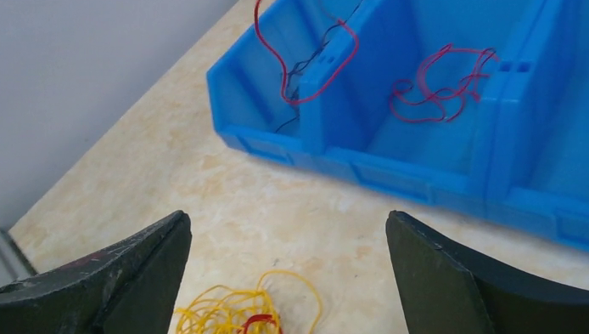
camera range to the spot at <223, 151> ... 50.2 centimetres
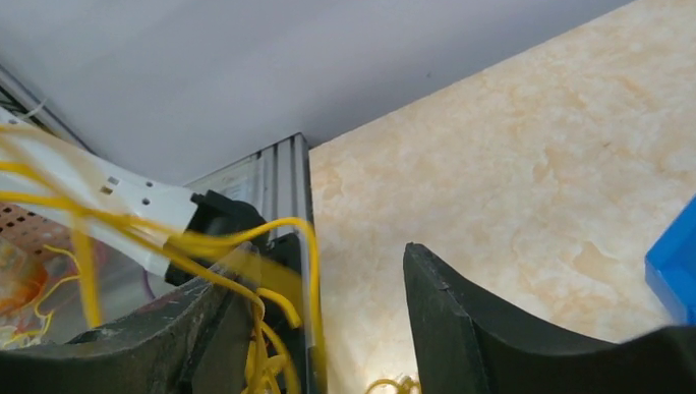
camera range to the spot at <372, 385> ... 36.3 centimetres
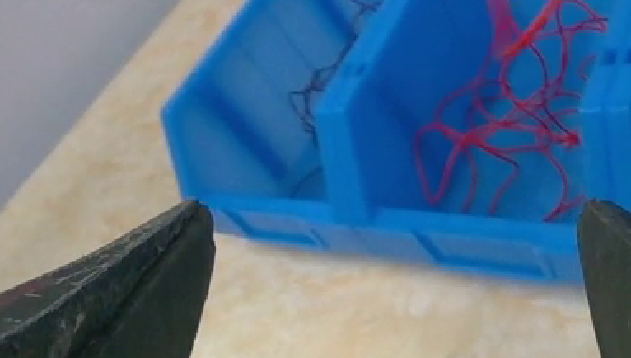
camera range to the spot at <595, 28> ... 46.7 centimetres
